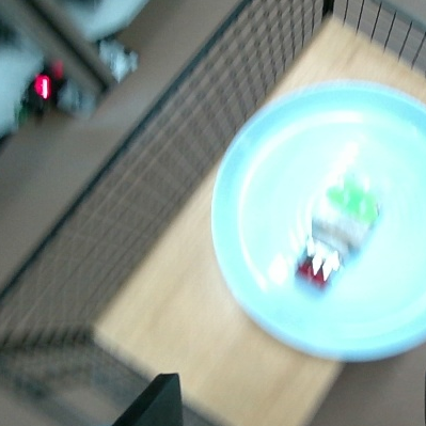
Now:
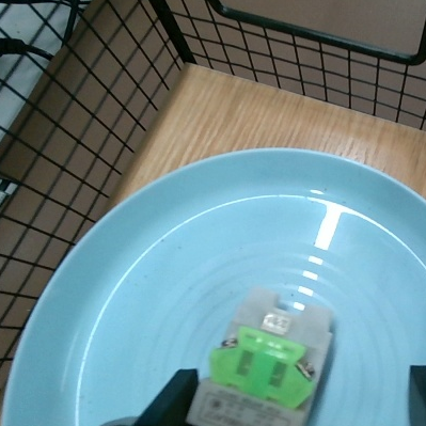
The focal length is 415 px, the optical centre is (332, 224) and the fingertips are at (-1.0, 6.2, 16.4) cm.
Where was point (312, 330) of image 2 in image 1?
[380, 192]
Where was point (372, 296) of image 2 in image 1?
[414, 187]
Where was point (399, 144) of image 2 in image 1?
out of view
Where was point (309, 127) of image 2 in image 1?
[398, 83]
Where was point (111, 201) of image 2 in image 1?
[268, 96]
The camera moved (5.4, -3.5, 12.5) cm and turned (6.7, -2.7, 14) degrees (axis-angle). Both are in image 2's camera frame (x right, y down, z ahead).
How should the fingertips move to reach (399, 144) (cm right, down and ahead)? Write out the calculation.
Match in image 1: out of view, so can't triangulate
Depth ≈ 20.0 cm
Right of the camera = (x - centre x) × depth / focal length = (399 - 332) × 20.0 / 415 = 3.2 cm
Down from the camera = (y - centre y) × depth / focal length = (144 - 224) × 20.0 / 415 = -3.9 cm
From the fingertips = (right, down, depth) - fingertips = (3.2, -3.9, 20.0) - (-1.0, 6.2, 16.4) = (4.2, -10.1, 3.6) cm
Between the fingers? no
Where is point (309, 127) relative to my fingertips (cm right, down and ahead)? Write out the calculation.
Match in image 1: (398, 83)
Lens distortion: small
With the camera's turn undone = (398, 83) rotated by (-6.7, 2.7, -14) degrees = (386, 120)
Disparity in x = 386 - 309 = 77 px
Pixels from centre = 386 - 332 = 54 px
Depth = (focal length × move right - pixels from centre × move ahead) / disparity = (415 × 5.4 - 54 × 12.5) / 77 = (2241 - 675) / 77 = 1566 / 77 = 20.3 cm
Right of the camera = (x - centre x) × depth / focal length = (309 - 332) × 20.3 / 415 = -1.1 cm
Down from the camera = (y - centre y) × depth / focal length = (127 - 224) × 20.3 / 415 = -4.7 cm
From the fingertips = (right, down, depth) - fingertips = (-1.1, -4.7, 20.3) - (-1.0, 6.2, 16.4) = (-0.1, -10.9, 3.9) cm
Between the fingers? no
